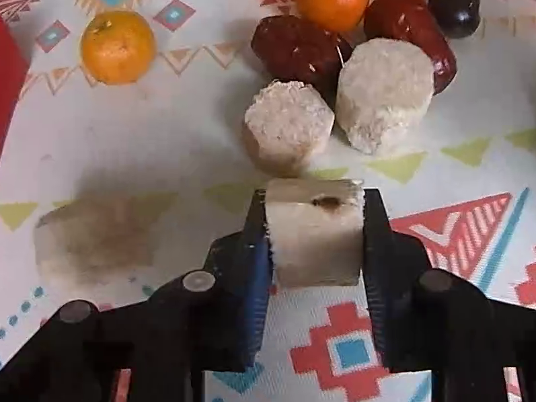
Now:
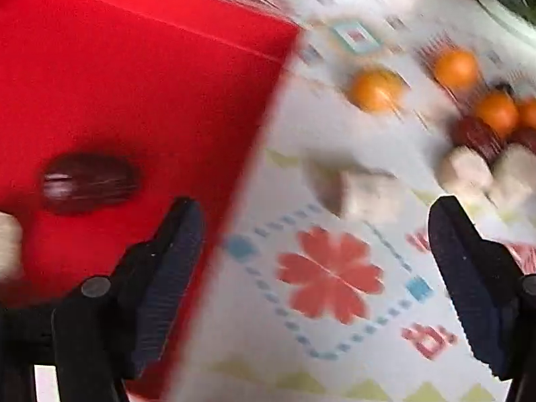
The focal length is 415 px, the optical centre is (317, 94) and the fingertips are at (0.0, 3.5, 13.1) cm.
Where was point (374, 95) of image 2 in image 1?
[101, 60]
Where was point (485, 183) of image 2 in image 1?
[316, 129]
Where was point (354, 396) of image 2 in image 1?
out of view
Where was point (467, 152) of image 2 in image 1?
[269, 89]
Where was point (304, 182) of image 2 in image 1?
[34, 240]
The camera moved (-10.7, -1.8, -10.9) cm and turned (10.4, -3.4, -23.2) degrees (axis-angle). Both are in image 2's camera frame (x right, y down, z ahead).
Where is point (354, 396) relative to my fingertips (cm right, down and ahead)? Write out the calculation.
Match in image 1: out of view, so can't triangulate
Estimated depth ≈ 15.0 cm
Right of the camera ≈ 1.7 cm
Down from the camera ≈ 13.6 cm
From the fingertips = (right, down, depth) - fingertips = (1.7, 13.6, 15.0) - (0.0, 3.5, 13.1) = (1.7, 10.1, 1.9) cm
Between the fingers? no
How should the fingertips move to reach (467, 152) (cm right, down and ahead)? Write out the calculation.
Match in image 1: (269, 89)
Lens distortion: small
Corrected for the turn = (269, 89) rotated by (-10.4, 3.4, 23.2) degrees = (284, 149)
Parallax in x = 284 - 467 = -183 px
Pixels from centre = 284 - 317 = -33 px
Depth = (focal length · move right - pixels from centre · move ahead) / parallax = (415 · (-10.7) - (-33) · (-10.9)) / (-183) = (-4440.5 - 359.7) / (-183) = -4800.2 / (-183) = 26.2 cm
Right of the camera ≈ 10.0 cm
Down from the camera ≈ 3.9 cm
From the fingertips = (right, down, depth) - fingertips = (10.0, 3.9, 26.2) - (0.0, 3.5, 13.1) = (10.0, 0.4, 13.1) cm
Between the fingers? no
